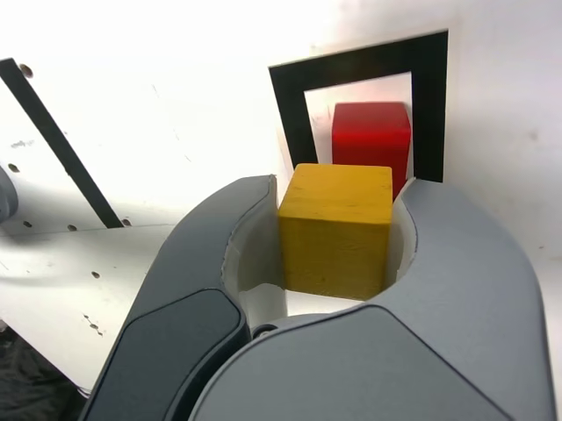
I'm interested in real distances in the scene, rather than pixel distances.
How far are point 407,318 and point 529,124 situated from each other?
194 millimetres

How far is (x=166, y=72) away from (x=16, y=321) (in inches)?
18.48

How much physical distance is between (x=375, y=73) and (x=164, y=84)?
13.2 cm

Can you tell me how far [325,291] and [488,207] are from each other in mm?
170

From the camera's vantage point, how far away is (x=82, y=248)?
0.35 metres

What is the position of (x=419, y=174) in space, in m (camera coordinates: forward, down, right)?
(0.227, -0.024, 0.094)

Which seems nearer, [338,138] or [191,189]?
[338,138]

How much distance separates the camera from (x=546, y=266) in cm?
25.3

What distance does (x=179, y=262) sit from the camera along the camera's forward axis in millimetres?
83

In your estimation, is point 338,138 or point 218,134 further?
point 218,134

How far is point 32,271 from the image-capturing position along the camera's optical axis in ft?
1.28

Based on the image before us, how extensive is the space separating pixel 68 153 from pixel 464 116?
0.939 feet

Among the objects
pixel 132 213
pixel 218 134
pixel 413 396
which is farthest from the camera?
pixel 132 213

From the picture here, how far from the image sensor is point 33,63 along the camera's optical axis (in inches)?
9.01

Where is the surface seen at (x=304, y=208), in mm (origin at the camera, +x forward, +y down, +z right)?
(113, -1, 8)

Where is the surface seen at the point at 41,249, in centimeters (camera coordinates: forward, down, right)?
(36.0, 4.1, -25.1)

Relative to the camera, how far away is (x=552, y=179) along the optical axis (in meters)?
0.21

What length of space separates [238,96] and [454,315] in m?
0.19

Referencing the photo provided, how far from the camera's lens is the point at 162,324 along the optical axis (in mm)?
69

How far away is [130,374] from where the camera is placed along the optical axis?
0.06 meters

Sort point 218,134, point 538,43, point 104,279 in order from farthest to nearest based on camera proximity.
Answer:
point 104,279
point 218,134
point 538,43

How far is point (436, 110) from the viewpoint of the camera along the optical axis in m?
0.20

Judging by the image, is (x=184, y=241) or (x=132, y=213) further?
(x=132, y=213)
